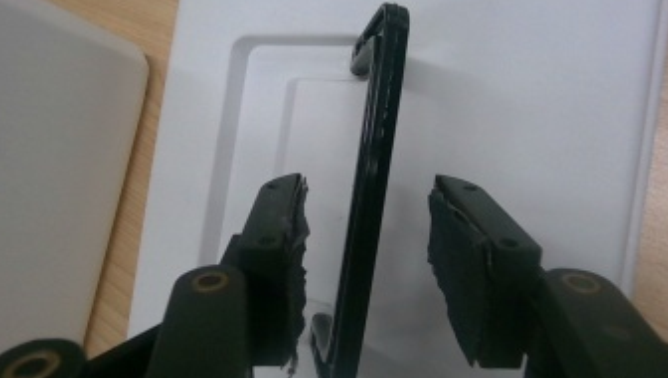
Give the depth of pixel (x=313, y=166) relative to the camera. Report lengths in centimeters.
15.7 centimeters

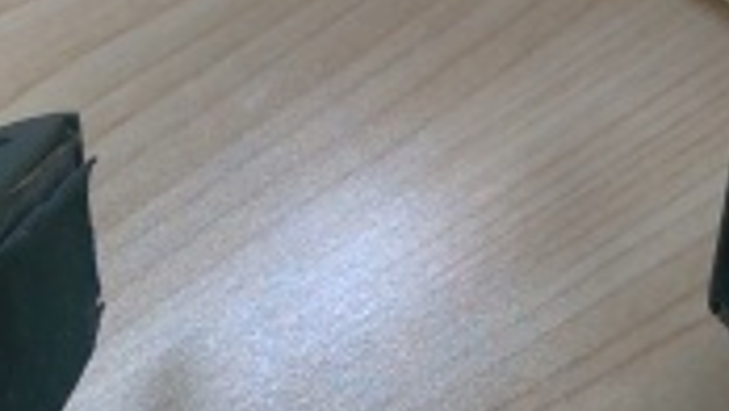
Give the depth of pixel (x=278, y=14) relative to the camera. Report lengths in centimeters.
16.2 centimeters

